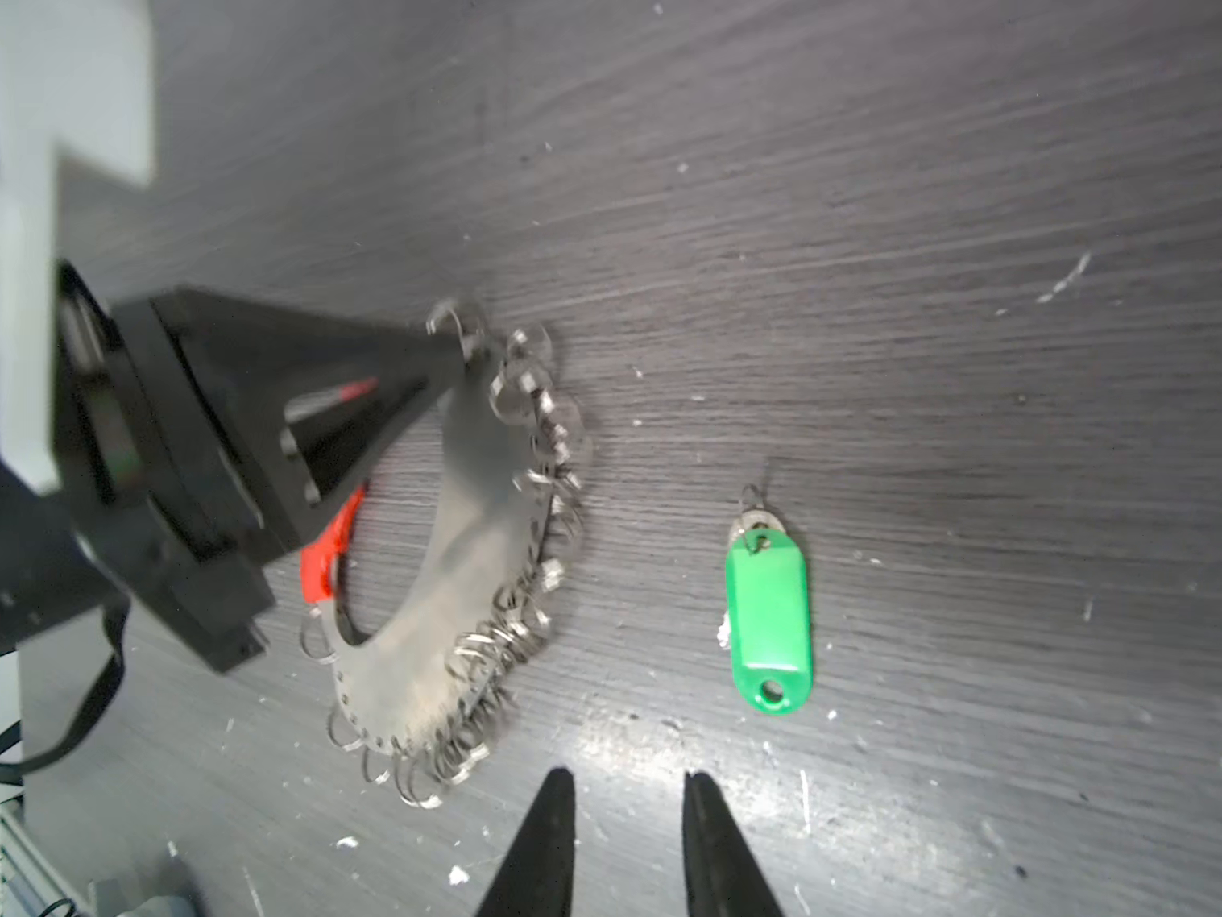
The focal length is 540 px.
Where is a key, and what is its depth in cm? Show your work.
Pixel: (766, 611)
Edge pixels: (727, 604), (810, 598)
Span in the image = sqrt((810 - 727)^2 + (604 - 598)^2) = 83 px
Physical span: about 2.3 cm
Distance = focal length * physical span / span in the image = 540 * 2.3 / 83 = 15.0 cm
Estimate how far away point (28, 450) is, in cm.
11.3
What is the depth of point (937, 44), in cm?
12.9
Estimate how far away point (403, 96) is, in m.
0.221
